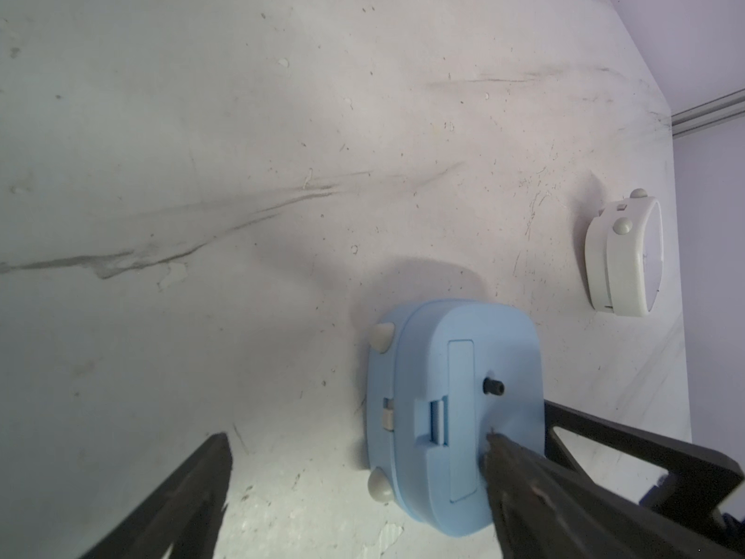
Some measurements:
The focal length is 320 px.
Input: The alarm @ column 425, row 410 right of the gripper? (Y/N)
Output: Y
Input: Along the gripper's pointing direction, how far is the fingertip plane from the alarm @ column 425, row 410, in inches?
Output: 1
